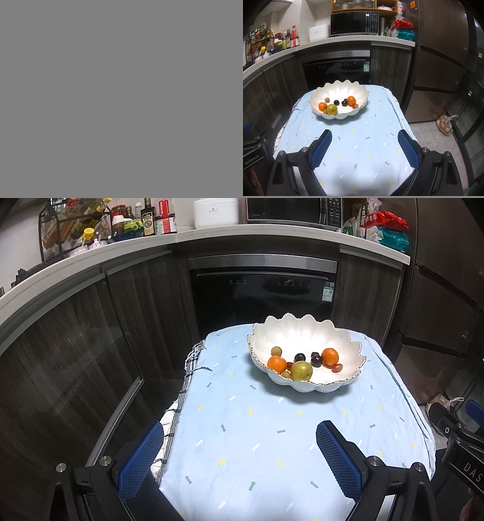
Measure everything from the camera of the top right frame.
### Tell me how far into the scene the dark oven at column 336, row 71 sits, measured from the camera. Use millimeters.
I'd estimate 698 mm.

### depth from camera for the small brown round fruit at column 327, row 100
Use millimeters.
Estimated at 448 mm.

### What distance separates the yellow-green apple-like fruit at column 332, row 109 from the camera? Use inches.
It's about 14.5 in away.

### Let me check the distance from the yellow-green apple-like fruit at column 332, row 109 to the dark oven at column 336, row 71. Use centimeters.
About 45.0 cm apart.

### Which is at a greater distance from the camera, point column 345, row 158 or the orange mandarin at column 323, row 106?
The farther one is the orange mandarin at column 323, row 106.

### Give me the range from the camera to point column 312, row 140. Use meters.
Approximately 0.288 m.

